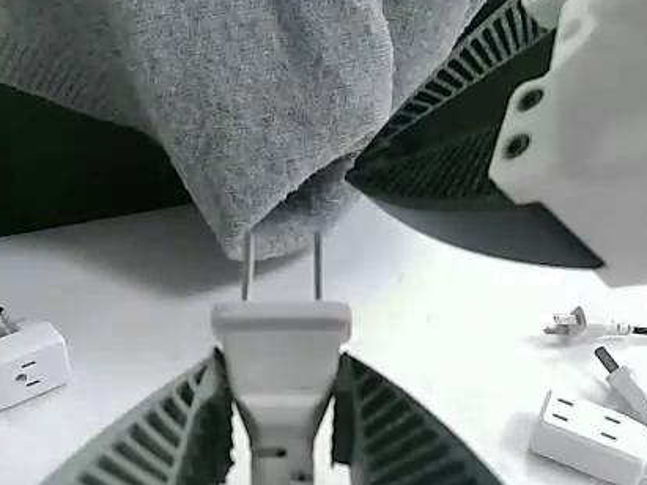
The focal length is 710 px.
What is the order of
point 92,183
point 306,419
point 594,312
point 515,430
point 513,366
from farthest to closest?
point 92,183
point 594,312
point 513,366
point 515,430
point 306,419

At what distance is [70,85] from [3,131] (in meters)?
0.067

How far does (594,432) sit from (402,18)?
0.265 metres

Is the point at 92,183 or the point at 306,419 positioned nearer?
the point at 306,419

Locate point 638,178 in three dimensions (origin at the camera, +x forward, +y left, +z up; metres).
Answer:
(0.119, -0.051, 0.010)

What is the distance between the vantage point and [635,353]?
412 mm

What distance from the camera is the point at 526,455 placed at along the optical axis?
342 millimetres

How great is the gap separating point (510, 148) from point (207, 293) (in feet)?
1.068

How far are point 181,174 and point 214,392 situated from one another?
0.992ft

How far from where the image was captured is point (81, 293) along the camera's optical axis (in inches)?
16.84

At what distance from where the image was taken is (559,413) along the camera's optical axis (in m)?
0.339

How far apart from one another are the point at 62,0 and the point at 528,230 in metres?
0.349

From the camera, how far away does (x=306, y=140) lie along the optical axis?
1.305 feet

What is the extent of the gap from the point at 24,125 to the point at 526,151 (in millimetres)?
430

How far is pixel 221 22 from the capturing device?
381mm

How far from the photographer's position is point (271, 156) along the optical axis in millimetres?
394

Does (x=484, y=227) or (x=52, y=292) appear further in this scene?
(x=52, y=292)

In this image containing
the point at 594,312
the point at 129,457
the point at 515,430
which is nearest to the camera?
the point at 129,457

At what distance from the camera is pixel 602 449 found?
0.327 m

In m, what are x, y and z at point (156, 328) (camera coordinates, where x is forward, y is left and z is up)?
(0.404, 0.096, -0.049)

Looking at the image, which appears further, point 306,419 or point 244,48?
point 244,48

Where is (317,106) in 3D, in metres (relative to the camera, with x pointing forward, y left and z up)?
(0.396, 0.004, 0.076)

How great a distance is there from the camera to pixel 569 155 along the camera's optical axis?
0.121 metres
